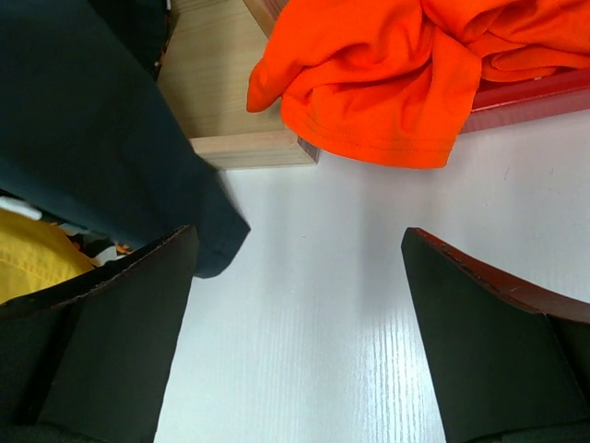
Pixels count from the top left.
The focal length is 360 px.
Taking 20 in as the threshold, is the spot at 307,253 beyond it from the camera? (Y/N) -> N
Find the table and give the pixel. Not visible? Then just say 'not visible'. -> 313,305
